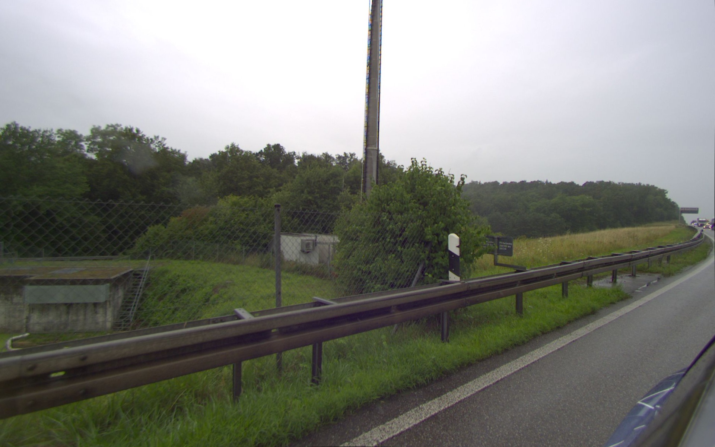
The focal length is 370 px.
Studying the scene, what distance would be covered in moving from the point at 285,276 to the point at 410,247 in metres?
22.6

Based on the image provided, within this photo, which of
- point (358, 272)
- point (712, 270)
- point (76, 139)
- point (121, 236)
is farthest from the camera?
point (76, 139)

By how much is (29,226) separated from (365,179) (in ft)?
139

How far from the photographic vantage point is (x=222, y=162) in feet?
227

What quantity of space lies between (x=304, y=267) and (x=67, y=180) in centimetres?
4128

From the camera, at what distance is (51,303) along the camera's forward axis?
22130 millimetres

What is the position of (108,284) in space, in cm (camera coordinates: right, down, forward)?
(-1504, 387, 2279)

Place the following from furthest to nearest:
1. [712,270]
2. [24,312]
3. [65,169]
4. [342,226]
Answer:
[65,169] > [24,312] > [712,270] > [342,226]

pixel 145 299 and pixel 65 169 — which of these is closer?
pixel 145 299

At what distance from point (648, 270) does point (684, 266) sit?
2011 millimetres

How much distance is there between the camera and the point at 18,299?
74.9 ft

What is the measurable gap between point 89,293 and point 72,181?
31064mm

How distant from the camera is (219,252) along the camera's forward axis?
3222 cm

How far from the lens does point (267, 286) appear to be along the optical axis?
24.0 m

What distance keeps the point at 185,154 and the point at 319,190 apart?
39798mm

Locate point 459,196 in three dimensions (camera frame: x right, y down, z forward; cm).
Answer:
(177, -36, 615)

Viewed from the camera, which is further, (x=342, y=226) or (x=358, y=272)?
(x=342, y=226)

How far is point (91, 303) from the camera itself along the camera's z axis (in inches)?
890

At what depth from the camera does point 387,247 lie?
643 cm

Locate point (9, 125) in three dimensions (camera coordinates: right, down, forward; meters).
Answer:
(-39.39, -10.38, 42.46)

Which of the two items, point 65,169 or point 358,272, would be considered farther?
point 65,169

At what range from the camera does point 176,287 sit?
84.8 feet

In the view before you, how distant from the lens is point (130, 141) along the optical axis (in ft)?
192
